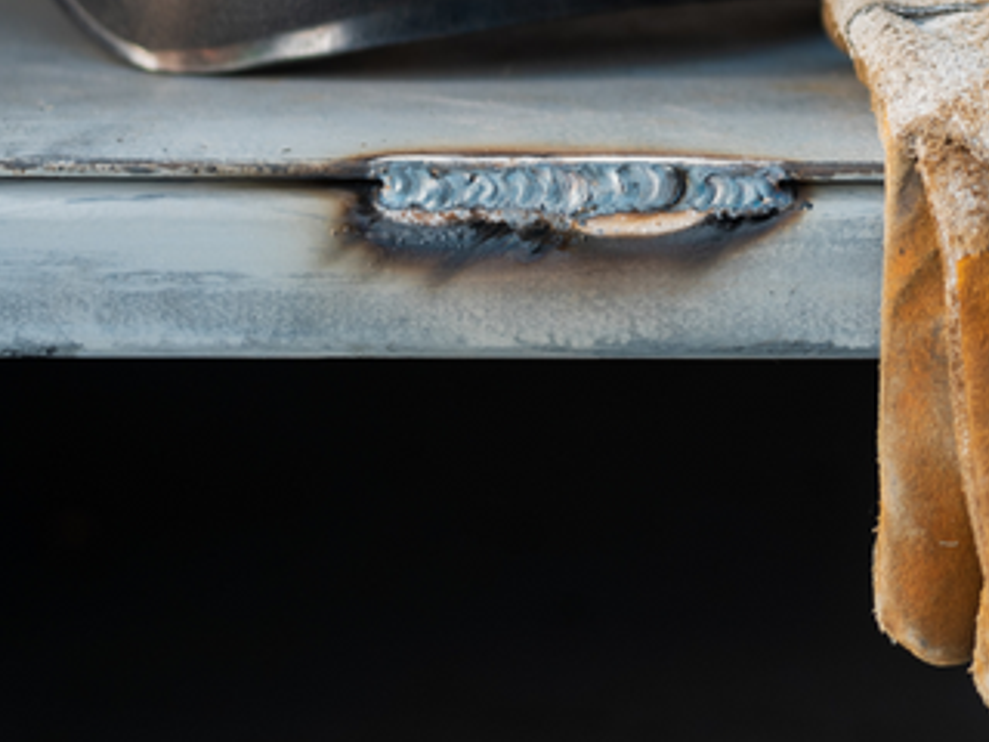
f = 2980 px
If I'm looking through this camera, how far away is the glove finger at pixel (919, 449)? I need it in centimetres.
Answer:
55.5 centimeters
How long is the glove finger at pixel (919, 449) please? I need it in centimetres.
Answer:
9.3 centimeters
